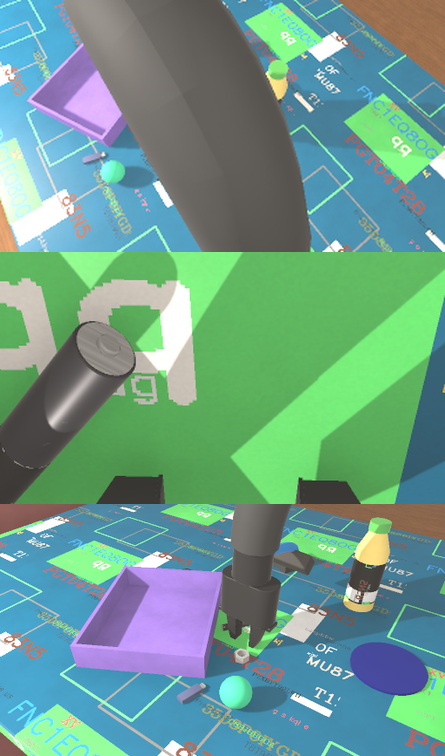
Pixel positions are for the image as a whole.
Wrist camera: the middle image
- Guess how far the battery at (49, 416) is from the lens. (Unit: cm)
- about 10.6 cm
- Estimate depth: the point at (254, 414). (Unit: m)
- about 0.118 m
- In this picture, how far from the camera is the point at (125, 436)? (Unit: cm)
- about 12.4 cm
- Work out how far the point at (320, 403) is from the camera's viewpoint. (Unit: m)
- about 0.115 m
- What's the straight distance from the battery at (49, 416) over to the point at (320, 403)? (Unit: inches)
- about 1.7 in
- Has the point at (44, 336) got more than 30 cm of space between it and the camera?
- no
